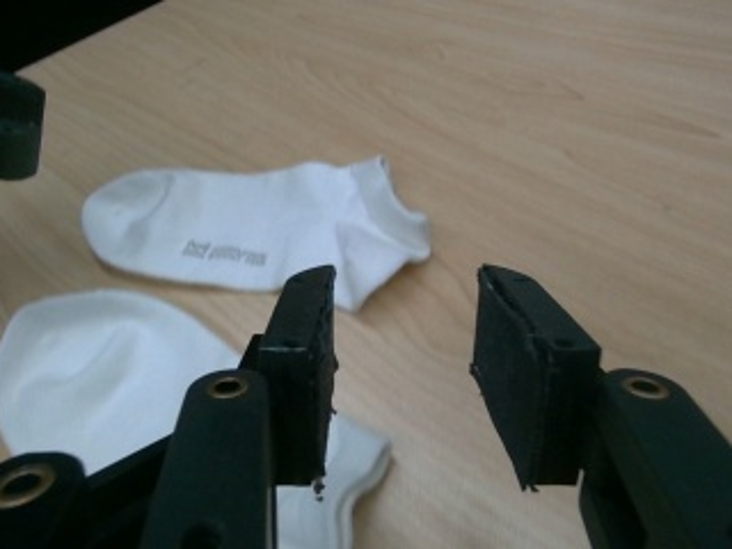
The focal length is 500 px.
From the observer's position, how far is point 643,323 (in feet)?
0.613

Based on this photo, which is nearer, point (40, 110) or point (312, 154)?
point (40, 110)

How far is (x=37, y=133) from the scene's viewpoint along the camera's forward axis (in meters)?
0.208

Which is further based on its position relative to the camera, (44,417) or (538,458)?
(44,417)

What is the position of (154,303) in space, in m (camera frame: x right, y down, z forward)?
(-0.093, 0.013, 0.217)

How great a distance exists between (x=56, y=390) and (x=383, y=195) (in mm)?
161

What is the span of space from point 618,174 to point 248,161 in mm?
199

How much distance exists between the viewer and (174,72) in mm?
380

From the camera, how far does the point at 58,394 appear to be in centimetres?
19.9

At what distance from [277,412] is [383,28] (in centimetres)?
36.9

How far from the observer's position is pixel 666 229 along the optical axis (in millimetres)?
214

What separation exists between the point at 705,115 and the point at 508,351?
0.827 feet

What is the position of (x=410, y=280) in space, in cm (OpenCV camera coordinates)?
(1.9, 0.2, 21.6)

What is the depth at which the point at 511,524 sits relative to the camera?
0.149 meters

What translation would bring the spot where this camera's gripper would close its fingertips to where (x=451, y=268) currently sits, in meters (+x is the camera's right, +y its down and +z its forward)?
(0.029, -0.009, 0.104)

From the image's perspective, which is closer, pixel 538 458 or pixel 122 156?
pixel 538 458

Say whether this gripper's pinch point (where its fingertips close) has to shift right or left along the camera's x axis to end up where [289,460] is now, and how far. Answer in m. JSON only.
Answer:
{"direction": "left", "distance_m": 0.020}

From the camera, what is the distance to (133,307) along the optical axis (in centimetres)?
21.7

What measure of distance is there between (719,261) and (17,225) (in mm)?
354

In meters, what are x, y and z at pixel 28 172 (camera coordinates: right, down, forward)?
(-0.142, -0.043, 0.207)

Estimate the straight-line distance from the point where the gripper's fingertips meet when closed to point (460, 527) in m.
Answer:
0.083

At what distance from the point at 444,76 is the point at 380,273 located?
0.174 m

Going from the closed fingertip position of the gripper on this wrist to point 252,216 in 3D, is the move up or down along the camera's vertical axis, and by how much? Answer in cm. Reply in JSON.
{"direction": "up", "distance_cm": 3.6}

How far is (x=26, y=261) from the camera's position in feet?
0.855

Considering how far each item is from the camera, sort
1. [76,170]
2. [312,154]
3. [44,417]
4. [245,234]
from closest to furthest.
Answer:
1. [44,417]
2. [245,234]
3. [312,154]
4. [76,170]

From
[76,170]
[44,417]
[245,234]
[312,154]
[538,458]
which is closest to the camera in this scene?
[538,458]

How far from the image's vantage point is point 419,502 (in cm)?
15.7
